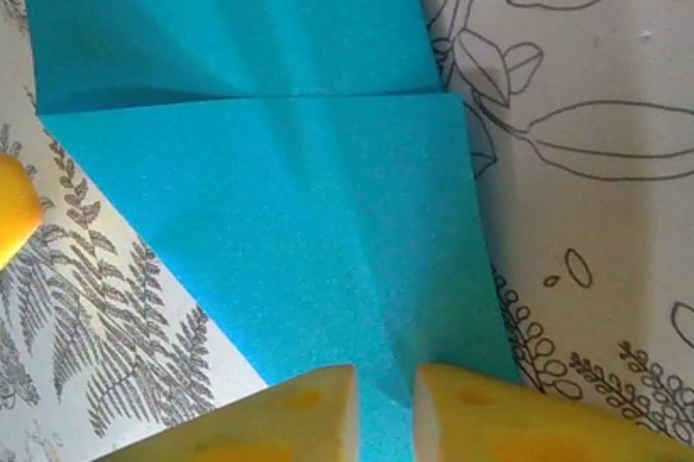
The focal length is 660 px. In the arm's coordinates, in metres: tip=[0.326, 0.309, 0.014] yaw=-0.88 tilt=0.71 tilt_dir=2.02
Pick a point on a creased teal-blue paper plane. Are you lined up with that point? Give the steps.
Creased teal-blue paper plane: at (234, 66)
Where the gripper would land if lowered straight down: (399, 389)
Gap right in the picture ≈ -0.030 m
Gap up in the picture ≈ 0.044 m
Picture right, in the arm's axes = (cos(yaw), sin(yaw)) = (cos(-0.88), sin(-0.88)) = (0.637, -0.771)
Picture up, in the arm's axes = (-sin(yaw), cos(yaw)) = (0.771, 0.637)
Move = gap right × picture right + gap up × picture up = -0.030 × (0.637, -0.771) + 0.044 × (0.771, 0.637) = (0.015, 0.051) m
Target = tip + move = (0.326, 0.309) + (0.015, 0.051) = (0.341, 0.360) m
Distance to move = √(0.015² + 0.051²) = 0.053 m
Lined up (within 0.02 m)? 0.053 ≥ 0.02, so no
